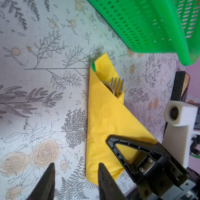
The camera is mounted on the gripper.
How far does the napkin at (105, 117) lie from the point of view of this shot? Roughly 178 millimetres.
What's the camera's distance to the surface at (66, 30)? Maybe 150 millimetres.
Give the depth of the surface at (112, 26) relative to the camera. That's 199 millimetres.
distance camera the surface at (71, 129) That's 173 millimetres.
From where this photo was taken, how far away is the surface at (146, 108)? That's 356 millimetres.
